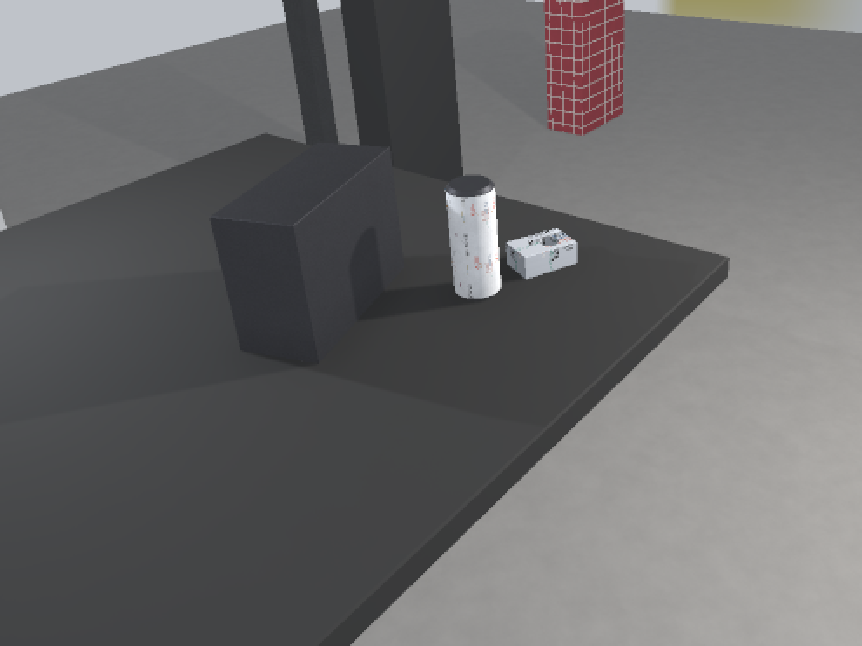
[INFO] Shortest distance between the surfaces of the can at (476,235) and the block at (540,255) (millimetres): 32 millimetres
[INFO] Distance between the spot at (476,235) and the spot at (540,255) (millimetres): 107 millimetres
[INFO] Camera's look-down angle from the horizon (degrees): 32°
